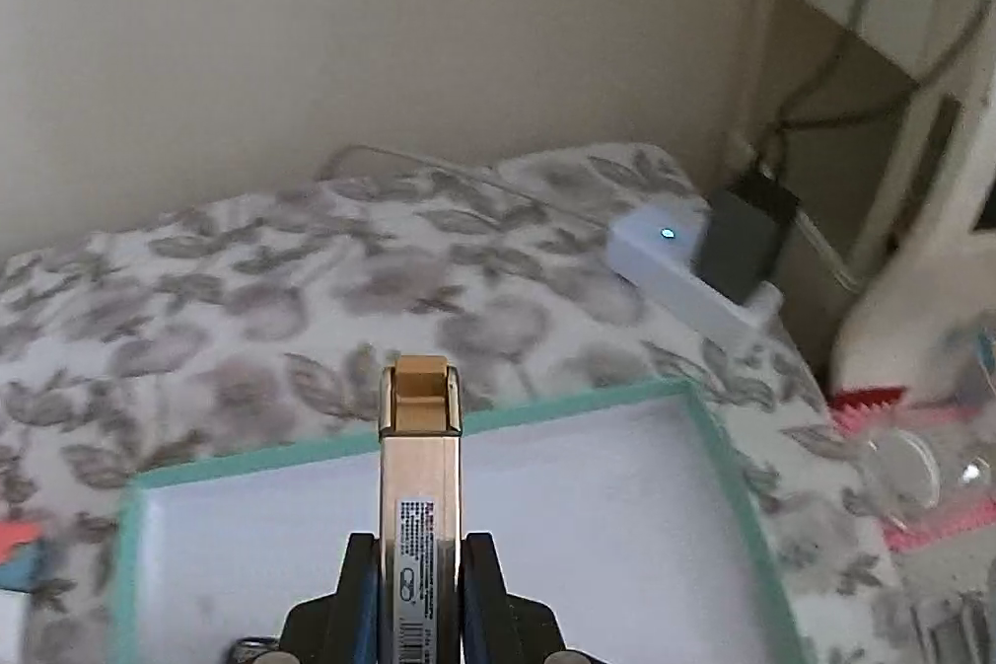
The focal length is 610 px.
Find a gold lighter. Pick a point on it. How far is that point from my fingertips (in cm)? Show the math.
Where the fingertips would meet: pixel (416, 559), depth ≈ 12.9 cm
Gold lighter: pixel (420, 405), depth ≈ 11.8 cm
Ahead = object depth - fingertip depth = 11.8 - 12.9 = -1.1 cm
Right of the fingertips ≈ 0.1 cm
Down from the fingertips ≈ -3.4 cm
Total distance = √(ahead² + right² + down²) = √((-1.1)² + 0.1² + (-3.4)²) = 3.6 cm
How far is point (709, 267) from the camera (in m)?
0.320
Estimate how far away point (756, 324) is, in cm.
31.4
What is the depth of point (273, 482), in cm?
30.3
